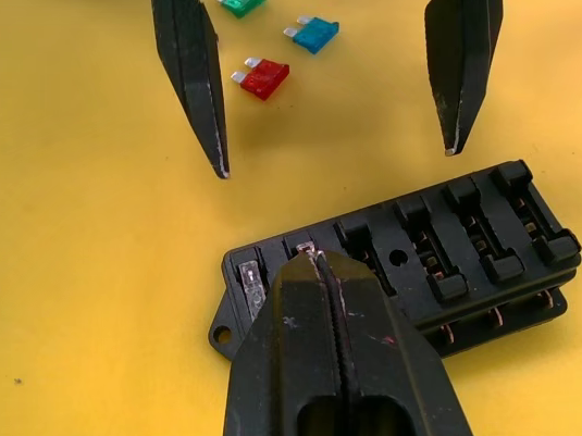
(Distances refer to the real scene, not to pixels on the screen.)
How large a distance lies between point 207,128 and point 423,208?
67 mm

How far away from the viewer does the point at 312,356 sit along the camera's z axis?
0.203 ft

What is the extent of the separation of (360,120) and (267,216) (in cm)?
5.4

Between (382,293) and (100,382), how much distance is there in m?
0.092

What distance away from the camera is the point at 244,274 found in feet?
0.402

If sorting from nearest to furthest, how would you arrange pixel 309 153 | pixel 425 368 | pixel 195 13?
pixel 425 368, pixel 195 13, pixel 309 153

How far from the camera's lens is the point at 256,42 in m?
0.183

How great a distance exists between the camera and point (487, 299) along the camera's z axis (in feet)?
0.377

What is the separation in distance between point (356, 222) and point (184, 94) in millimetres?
62

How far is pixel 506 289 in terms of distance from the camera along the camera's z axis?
0.115m

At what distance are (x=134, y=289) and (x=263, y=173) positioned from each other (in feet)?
0.195

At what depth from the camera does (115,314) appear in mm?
130

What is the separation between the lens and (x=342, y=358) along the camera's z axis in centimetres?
6.3

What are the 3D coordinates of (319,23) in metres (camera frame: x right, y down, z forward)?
(0.012, -0.084, 0.184)

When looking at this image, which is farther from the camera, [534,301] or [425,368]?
[534,301]

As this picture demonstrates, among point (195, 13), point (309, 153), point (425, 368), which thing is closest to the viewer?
point (425, 368)

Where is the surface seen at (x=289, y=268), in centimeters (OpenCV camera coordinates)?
(0.0, 1.0, 8.8)

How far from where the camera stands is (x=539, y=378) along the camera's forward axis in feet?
0.400

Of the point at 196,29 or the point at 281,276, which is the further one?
the point at 196,29

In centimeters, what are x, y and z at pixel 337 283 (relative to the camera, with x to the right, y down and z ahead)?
(0.8, 1.2, 7.7)

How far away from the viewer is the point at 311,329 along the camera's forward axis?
66 mm

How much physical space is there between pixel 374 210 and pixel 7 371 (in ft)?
0.395

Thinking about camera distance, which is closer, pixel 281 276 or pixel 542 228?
pixel 281 276
